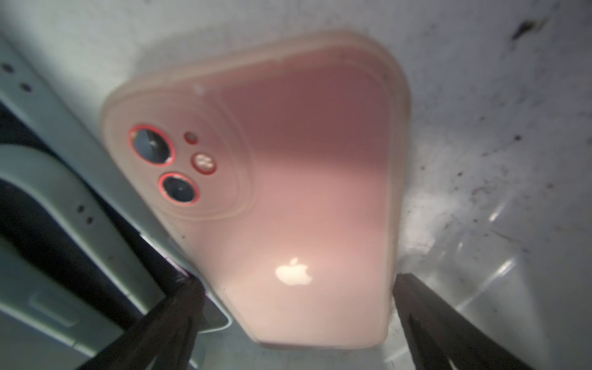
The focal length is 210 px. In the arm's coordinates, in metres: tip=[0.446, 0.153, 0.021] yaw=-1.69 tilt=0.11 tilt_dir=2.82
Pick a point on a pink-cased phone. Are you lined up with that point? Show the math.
Pink-cased phone: at (280, 182)
Spot straight below the gripper: (306, 297)
Offset right in the image ≈ -0.010 m
Offset up in the image ≈ 0.057 m
Image right, in the arm's axes = (cos(yaw), sin(yaw)) = (cos(-1.69), sin(-1.69)) = (-0.119, -0.993)
Image up, in the arm's axes = (-sin(yaw), cos(yaw)) = (0.993, -0.119)
Move = offset right · image right + offset up · image up = -0.010 · (-0.119, -0.993) + 0.057 · (0.993, -0.119) = (0.058, 0.003) m
Target = tip + move = (0.446, 0.153) + (0.058, 0.003) = (0.504, 0.156) m
Distance to move = √(0.058² + 0.003²) = 0.058 m
Lined up (within 0.02 m)? 0.058 ≥ 0.02, so no
